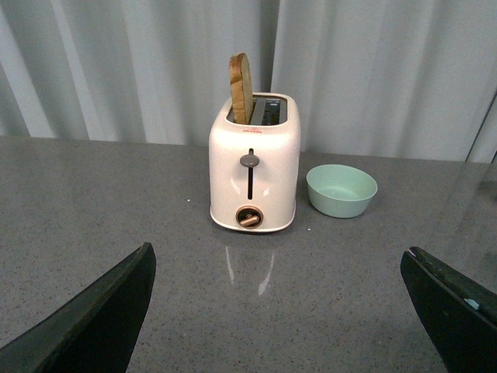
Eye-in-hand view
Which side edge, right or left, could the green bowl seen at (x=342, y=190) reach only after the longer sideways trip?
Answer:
left
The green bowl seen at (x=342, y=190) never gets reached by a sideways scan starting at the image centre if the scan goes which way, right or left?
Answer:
left
